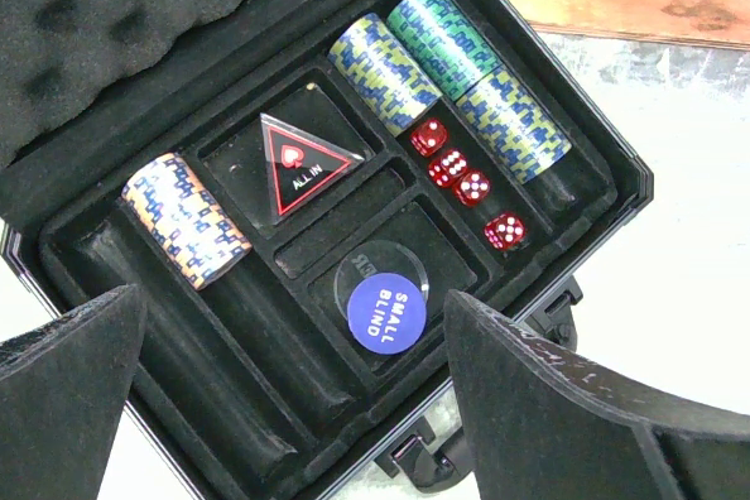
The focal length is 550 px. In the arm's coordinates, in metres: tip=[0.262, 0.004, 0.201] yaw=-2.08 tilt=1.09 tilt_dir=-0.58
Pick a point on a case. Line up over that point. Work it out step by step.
Case: pixel (269, 407)
Where the gripper would land: (259, 325)
Error right in the image ~ 0.007 m
Error up in the image ~ -0.047 m
Image right, in the arm's axes = (cos(yaw), sin(yaw)) = (cos(-2.08), sin(-2.08)) = (-0.487, -0.873)
Image up, in the arm's axes = (-sin(yaw), cos(yaw)) = (0.873, -0.487)
Move = error right * image right + error up * image up = 0.007 * (-0.487, -0.873) + (-0.047) * (0.873, -0.487) = (-0.044, 0.017) m
New position = tip + move = (0.262, 0.004) + (-0.044, 0.017) = (0.218, 0.021) m
Length of the move = sqrt((-0.044)**2 + 0.017**2) = 0.047 m
Lined up already (within 0.02 m)? 0.047 >= 0.02, so no
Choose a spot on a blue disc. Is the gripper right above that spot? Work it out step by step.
Blue disc: pixel (388, 306)
Where the gripper would land: (259, 325)
Error right in the image ~ 0.075 m
Error up in the image ~ 0.012 m
Image right, in the arm's axes = (cos(yaw), sin(yaw)) = (cos(-2.08), sin(-2.08)) = (-0.487, -0.873)
Image up, in the arm's axes = (-sin(yaw), cos(yaw)) = (0.873, -0.487)
Move = error right * image right + error up * image up = 0.075 * (-0.487, -0.873) + 0.012 * (0.873, -0.487) = (-0.026, -0.071) m
New position = tip + move = (0.262, 0.004) + (-0.026, -0.071) = (0.236, -0.067) m
Length of the move = sqrt((-0.026)**2 + (-0.071)**2) = 0.076 m
Lined up (within 0.02 m)? 0.076 >= 0.02, so no
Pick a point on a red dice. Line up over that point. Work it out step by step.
Red dice: pixel (506, 230)
Where the gripper would land: (259, 325)
Error right in the image ~ 0.149 m
Error up in the image ~ 0.060 m
Image right, in the arm's axes = (cos(yaw), sin(yaw)) = (cos(-2.08), sin(-2.08)) = (-0.487, -0.873)
Image up, in the arm's axes = (-sin(yaw), cos(yaw)) = (0.873, -0.487)
Move = error right * image right + error up * image up = 0.149 * (-0.487, -0.873) + 0.060 * (0.873, -0.487) = (-0.020, -0.159) m
New position = tip + move = (0.262, 0.004) + (-0.020, -0.159) = (0.242, -0.155) m
Length of the move = sqrt((-0.020)**2 + (-0.159)**2) = 0.160 m
Lined up already (within 0.02 m)? 0.160 >= 0.02, so no
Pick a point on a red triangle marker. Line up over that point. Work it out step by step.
Red triangle marker: pixel (309, 163)
Where the gripper would land: (259, 325)
Error right in the image ~ 0.027 m
Error up in the image ~ 0.099 m
Image right, in the arm's axes = (cos(yaw), sin(yaw)) = (cos(-2.08), sin(-2.08)) = (-0.487, -0.873)
Image up, in the arm's axes = (-sin(yaw), cos(yaw)) = (0.873, -0.487)
Move = error right * image right + error up * image up = 0.027 * (-0.487, -0.873) + 0.099 * (0.873, -0.487) = (0.073, -0.072) m
New position = tip + move = (0.262, 0.004) + (0.073, -0.072) = (0.335, -0.068) m
Length of the move = sqrt(0.073**2 + (-0.072)**2) = 0.103 m
Lined up already (within 0.02 m)? 0.103 >= 0.02, so no
